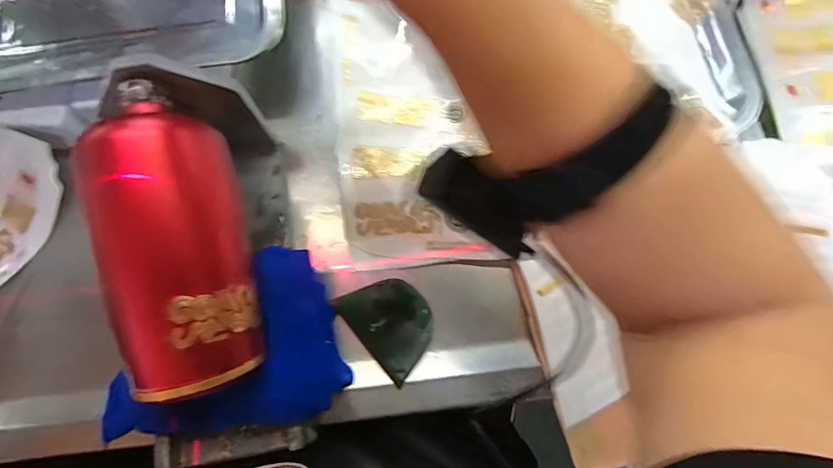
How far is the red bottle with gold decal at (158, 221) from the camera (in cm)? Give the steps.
Opposite edges: (133, 80), (207, 393)
True size ≈ 19.8 cm
Apparent size = √((207 − 133)² + (393 − 80)²) = 322 px
Focal length ≈ 430 px
Depth = focal length × true size ÷ apparent size = 430 × 19.8 ÷ 322 = 26.4 cm
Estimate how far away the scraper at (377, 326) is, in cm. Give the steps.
Opposite edges: (331, 300), (403, 386)
True size ≈ 8.9 cm
Apparent size = √((403 − 331)² + (386 − 300)²) = 112 px
Depth = focal length × true size ÷ apparent size = 430 × 8.9 ÷ 112 = 34.2 cm
